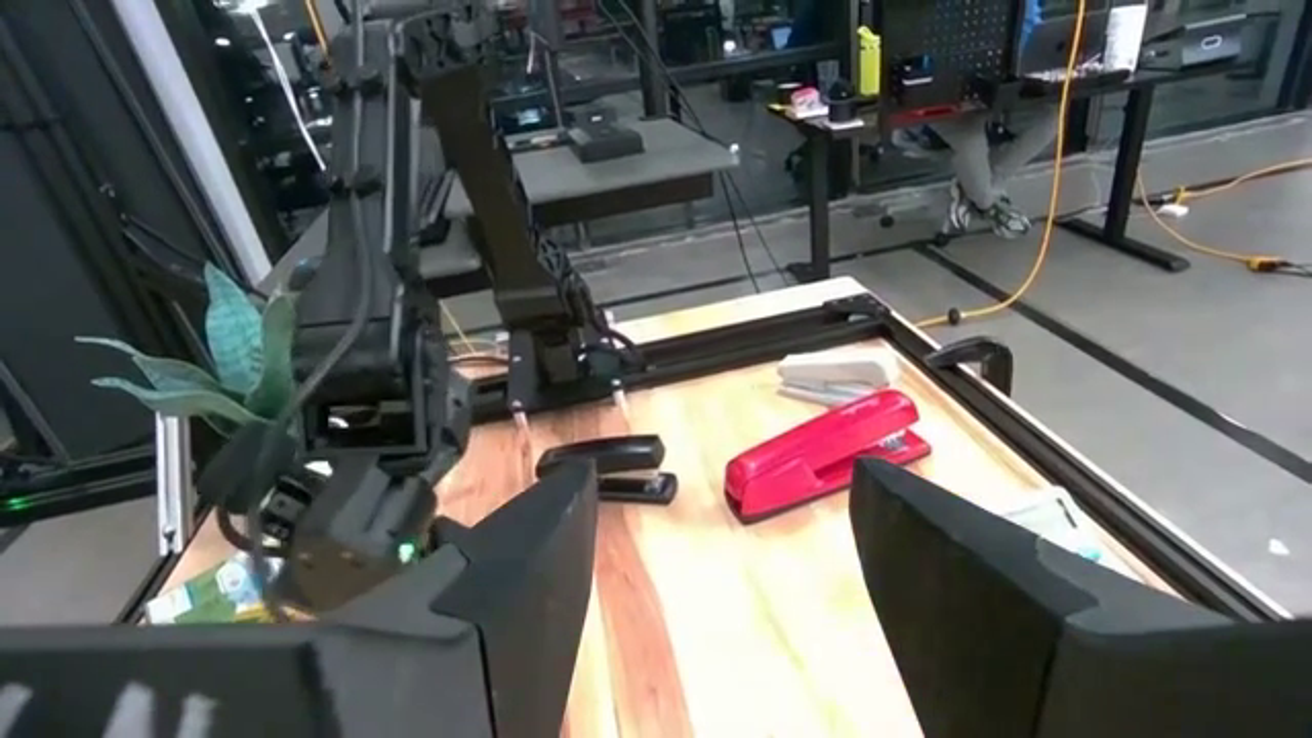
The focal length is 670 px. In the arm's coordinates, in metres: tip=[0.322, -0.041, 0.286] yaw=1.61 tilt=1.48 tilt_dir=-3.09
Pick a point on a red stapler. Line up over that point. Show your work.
Red stapler: pixel (825, 456)
Where the gripper would land: below the image
Gap right in the image ≈ 0.082 m
Gap up in the image ≈ 0.352 m
Image right, in the arm's axes = (cos(yaw), sin(yaw)) = (cos(1.61), sin(1.61)) = (-0.039, 0.999)
Image up, in the arm's axes = (-sin(yaw), cos(yaw)) = (-0.999, -0.039)
Move = gap right × image right + gap up × image up = 0.082 × (-0.039, 0.999) + 0.352 × (-0.999, -0.039) = (-0.355, 0.068) m
New position = tip + move = (0.322, -0.041) + (-0.355, 0.068) = (-0.033, 0.027) m
Distance to move = √((-0.355)² + 0.068²) = 0.361 m
Lined up before moving (within 0.02 m)? 0.361 ≥ 0.02, so no
